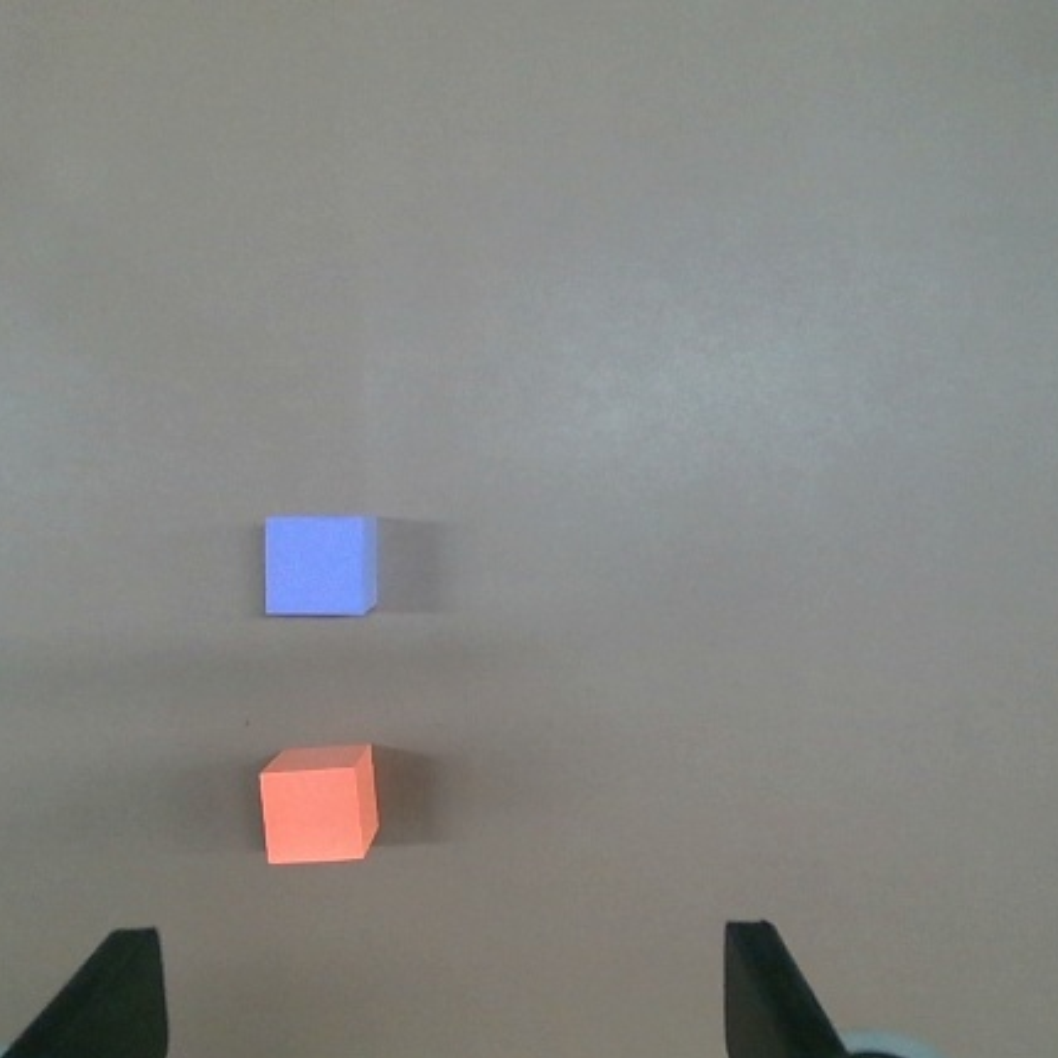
Prompt: gripper aperture needed for the blue block at (x=318, y=554)? I need it in inches. Just the number.
Response: 2.6

Prompt: Please report the distance between the lens and the orange block at (x=318, y=788). I need it in inches. Just the number.
Response: 23.6

Prompt: What's the camera's distance to the blue block at (x=318, y=554)? I need it in inches. Just the number.
Response: 23.1

